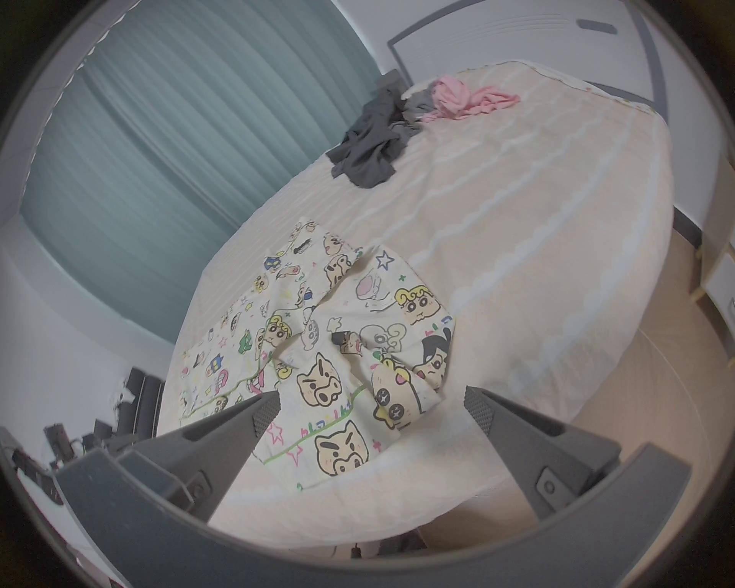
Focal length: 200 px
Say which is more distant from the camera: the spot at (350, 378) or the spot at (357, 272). the spot at (357, 272)
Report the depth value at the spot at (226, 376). 26.4 cm
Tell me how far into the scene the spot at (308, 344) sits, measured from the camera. 23.2 cm
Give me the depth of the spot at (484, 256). 17.1 cm
